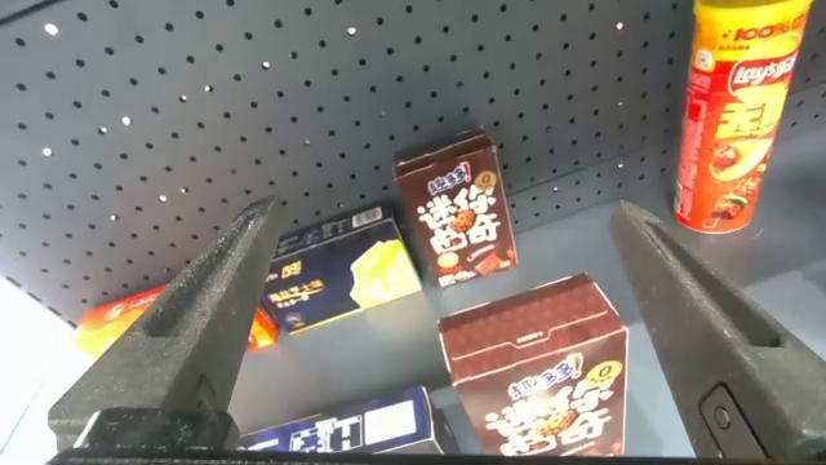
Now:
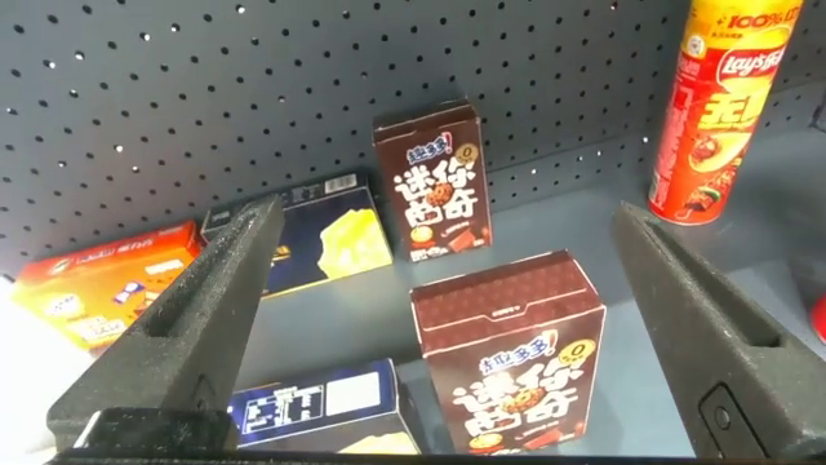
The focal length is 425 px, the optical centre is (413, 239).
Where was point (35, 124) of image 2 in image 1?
[92, 185]
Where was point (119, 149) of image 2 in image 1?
[163, 199]
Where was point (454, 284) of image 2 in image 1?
[479, 313]
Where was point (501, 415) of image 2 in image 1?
[535, 438]
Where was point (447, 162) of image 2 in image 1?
[467, 190]
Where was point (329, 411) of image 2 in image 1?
[368, 440]
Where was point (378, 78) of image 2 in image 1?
[396, 115]
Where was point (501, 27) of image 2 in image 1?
[510, 58]
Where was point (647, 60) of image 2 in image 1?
[658, 74]
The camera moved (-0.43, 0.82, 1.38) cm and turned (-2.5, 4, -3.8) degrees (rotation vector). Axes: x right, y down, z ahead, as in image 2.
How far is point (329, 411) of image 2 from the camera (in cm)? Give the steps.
In image 1: (368, 440)
Lens distortion: small
With the camera's turn undone = (368, 440) rotated by (2.5, -4, 3.8) degrees = (326, 415)
Parallax in y = 415 − 411 = 4 px, too small to triangulate
Depth by eye ≈ 23.5 cm
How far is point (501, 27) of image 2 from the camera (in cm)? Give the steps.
In image 1: (510, 58)
Lens distortion: small
With the camera's turn undone = (510, 58) rotated by (2.5, -4, 3.8) degrees = (493, 44)
Parallax in y = 44 − 27 = 17 px
Pixels from centre = 44 − 239 = -195 px
Depth = (focal length × move down − pixels from centre × move ahead) ÷ parallax = (425 × 0.82 − (-195) × 1.38) ÷ 17 = (348.5 − (-269.1)) ÷ 17 = 617.6 ÷ 17 = 36.3 cm
